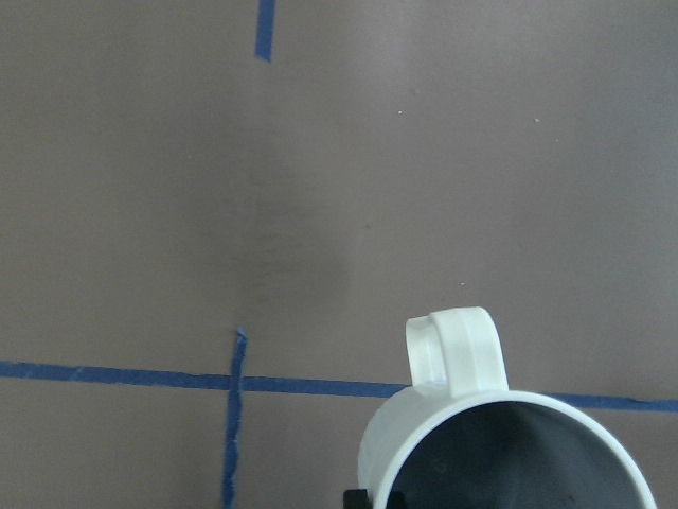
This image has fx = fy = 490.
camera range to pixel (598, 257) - 35cm
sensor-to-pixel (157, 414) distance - 31cm
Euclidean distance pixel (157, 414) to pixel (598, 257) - 32cm
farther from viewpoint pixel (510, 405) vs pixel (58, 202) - pixel (58, 202)
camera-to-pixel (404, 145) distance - 32cm
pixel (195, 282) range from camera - 31cm
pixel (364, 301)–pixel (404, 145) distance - 11cm
